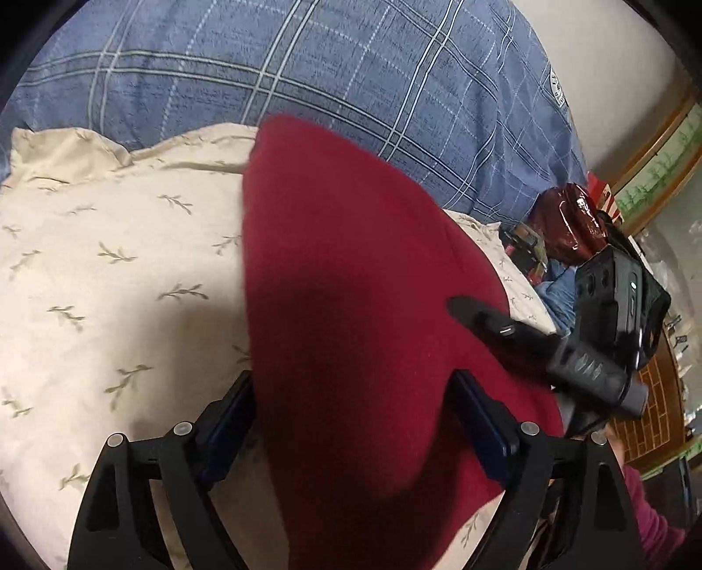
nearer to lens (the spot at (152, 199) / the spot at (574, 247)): the spot at (152, 199)
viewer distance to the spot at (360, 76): 19.6 cm
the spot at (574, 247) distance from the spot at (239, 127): 65.3 cm
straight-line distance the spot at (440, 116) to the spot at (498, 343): 28.1 cm
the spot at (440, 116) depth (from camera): 26.4 cm
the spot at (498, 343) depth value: 13.5 cm
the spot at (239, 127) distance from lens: 17.5 cm
